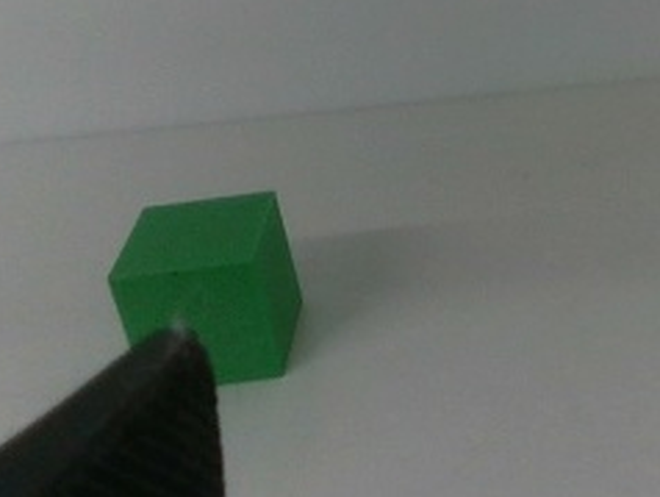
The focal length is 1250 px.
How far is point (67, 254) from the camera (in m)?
0.555
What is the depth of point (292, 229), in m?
0.547
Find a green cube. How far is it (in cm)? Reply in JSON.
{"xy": [206, 290], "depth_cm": 43.6}
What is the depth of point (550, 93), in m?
0.634
